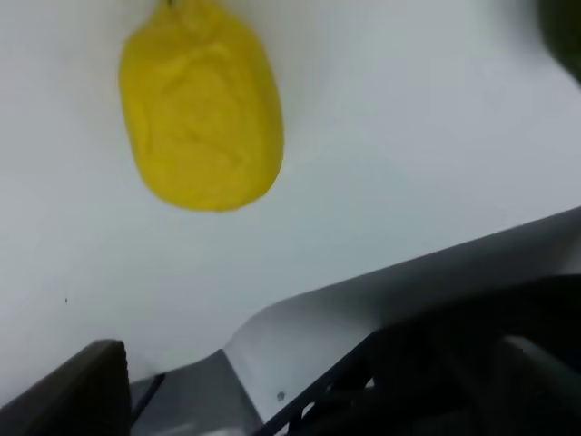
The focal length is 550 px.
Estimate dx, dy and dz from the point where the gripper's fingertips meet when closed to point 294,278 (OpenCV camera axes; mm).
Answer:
(-4, 2, 183)

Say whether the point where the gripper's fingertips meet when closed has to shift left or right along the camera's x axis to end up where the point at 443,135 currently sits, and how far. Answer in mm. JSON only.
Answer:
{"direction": "right", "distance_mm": 70}

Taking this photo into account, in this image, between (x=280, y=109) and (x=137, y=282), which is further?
(x=137, y=282)

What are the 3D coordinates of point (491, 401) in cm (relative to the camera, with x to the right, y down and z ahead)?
(4.3, 3.9, 12.1)

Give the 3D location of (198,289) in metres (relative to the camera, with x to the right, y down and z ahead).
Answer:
(-0.053, 0.037, 0.300)

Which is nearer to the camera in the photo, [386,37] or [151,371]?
[386,37]

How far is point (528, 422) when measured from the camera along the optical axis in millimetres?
104

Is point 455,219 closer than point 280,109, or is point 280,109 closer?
point 280,109

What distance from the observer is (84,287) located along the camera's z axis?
0.945 ft

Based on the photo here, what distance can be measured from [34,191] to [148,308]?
3.37 inches

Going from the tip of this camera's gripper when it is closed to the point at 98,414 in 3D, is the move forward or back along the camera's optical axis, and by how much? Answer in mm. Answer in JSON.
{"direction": "back", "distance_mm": 20}

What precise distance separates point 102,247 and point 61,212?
2.6 centimetres

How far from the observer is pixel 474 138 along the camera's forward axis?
0.277m

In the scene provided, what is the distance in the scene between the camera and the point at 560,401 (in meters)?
0.093

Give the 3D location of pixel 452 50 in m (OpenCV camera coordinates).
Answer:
(0.072, -0.078, 0.253)

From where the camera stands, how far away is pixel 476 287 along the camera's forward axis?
1.424 ft

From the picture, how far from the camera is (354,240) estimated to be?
30.0cm

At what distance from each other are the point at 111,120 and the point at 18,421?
0.181 m

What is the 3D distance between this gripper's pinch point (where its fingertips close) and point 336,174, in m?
0.163

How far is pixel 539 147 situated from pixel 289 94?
0.134 metres

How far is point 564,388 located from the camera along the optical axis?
0.310 feet

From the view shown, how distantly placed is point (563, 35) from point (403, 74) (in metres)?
0.073

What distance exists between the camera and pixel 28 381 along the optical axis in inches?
12.53

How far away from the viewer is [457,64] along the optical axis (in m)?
0.257

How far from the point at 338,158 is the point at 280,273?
0.074 metres
